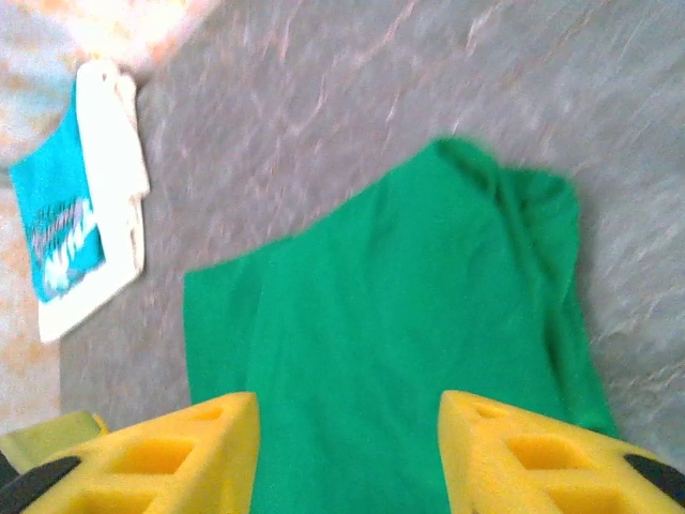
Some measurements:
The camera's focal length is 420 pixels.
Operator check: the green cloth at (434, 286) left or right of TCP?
right
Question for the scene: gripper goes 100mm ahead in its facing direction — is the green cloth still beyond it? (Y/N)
N
